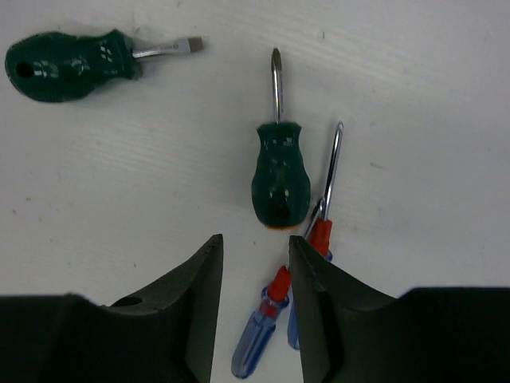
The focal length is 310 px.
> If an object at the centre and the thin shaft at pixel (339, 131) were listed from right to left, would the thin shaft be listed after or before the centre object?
Before
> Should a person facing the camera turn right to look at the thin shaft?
No
